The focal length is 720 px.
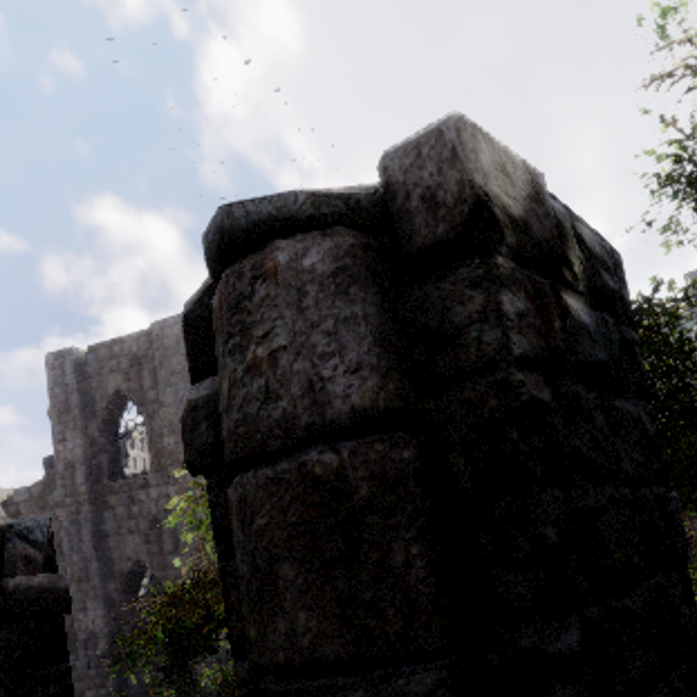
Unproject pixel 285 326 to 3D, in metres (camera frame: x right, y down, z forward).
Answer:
(-0.17, -0.05, 2.07)

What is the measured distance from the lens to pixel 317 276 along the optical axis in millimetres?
2114

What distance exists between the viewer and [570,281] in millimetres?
2438

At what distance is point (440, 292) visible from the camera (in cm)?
208

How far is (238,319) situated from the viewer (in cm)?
218

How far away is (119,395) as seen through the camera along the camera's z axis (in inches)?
1053

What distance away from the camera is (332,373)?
2020 millimetres

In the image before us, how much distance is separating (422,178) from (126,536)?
2531 centimetres

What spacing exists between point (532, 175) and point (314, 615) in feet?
4.94

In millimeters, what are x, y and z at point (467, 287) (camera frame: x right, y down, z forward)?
(332, -164, 2027)

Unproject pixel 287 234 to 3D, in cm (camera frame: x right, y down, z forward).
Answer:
(-16, -31, 218)

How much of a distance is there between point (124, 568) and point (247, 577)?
2499 cm

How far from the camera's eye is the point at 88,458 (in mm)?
26440

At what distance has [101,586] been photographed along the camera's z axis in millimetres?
24962

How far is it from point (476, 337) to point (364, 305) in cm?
33

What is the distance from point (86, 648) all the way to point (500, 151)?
26612 millimetres

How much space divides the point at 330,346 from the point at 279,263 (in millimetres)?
279

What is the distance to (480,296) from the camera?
199 centimetres
